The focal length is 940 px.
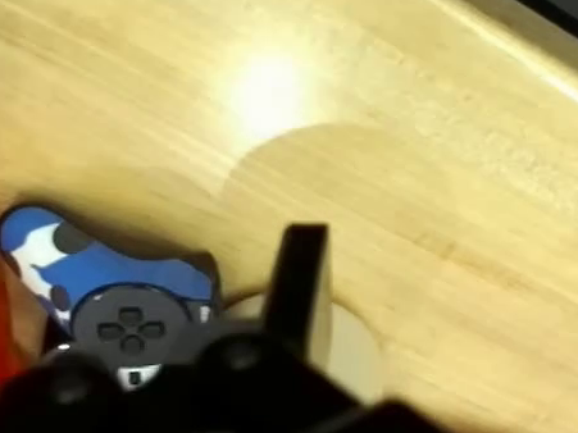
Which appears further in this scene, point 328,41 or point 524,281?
point 524,281

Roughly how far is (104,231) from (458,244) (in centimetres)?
15.4

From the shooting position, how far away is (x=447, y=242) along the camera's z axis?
395 millimetres

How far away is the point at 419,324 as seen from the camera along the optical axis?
425 millimetres

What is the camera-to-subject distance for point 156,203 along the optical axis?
1.345ft

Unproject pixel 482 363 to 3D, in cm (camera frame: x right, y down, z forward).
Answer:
(9.1, 6.9, 43.5)

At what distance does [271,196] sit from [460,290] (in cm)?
9.3

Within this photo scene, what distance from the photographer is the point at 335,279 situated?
0.417 meters

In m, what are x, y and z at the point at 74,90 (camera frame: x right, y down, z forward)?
(-0.083, -0.050, 0.382)

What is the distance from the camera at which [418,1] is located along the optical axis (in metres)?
0.333

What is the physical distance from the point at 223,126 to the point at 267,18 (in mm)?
52

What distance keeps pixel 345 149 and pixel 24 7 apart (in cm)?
13.1

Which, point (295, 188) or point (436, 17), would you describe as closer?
point (436, 17)

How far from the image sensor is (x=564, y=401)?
44.5 centimetres

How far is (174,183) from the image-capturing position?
0.403 meters

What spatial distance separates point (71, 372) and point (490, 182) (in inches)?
11.21

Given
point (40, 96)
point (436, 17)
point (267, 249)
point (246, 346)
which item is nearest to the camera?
point (246, 346)

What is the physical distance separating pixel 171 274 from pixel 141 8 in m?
0.111

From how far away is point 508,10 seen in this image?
349 mm

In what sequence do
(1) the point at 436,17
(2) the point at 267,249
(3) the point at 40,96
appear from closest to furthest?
1. (1) the point at 436,17
2. (3) the point at 40,96
3. (2) the point at 267,249

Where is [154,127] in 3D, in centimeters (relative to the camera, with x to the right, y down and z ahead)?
(-5.3, -3.6, 38.6)

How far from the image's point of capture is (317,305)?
13.6 cm

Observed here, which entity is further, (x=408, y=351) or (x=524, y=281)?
(x=408, y=351)
